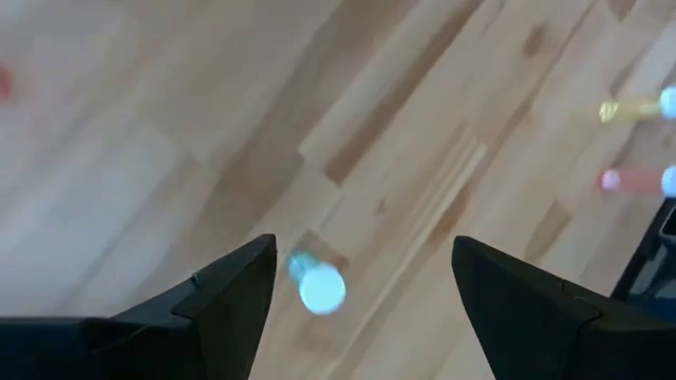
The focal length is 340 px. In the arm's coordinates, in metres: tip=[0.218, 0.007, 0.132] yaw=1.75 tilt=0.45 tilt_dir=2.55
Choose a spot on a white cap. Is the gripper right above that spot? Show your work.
White cap: at (322, 289)
Where the gripper would land: (289, 212)
Offset right in the picture ≈ 0.009 m
Offset up in the picture ≈ -0.041 m
Picture right, in the arm's axes = (cos(yaw), sin(yaw)) = (cos(1.75), sin(1.75)) = (-0.178, 0.984)
Picture up, in the arm's axes = (-sin(yaw), cos(yaw)) = (-0.984, -0.178)
Move = offset right × picture right + offset up × picture up = 0.009 × (-0.178, 0.984) + (-0.041) × (-0.984, -0.178) = (0.039, 0.016) m
Goal = tip + move = (0.218, 0.007) + (0.039, 0.016) = (0.257, 0.023) m
Length of the move = √(0.039² + 0.016²) = 0.042 m
Lined up (within 0.02 m)? 0.042 ≥ 0.02, so no
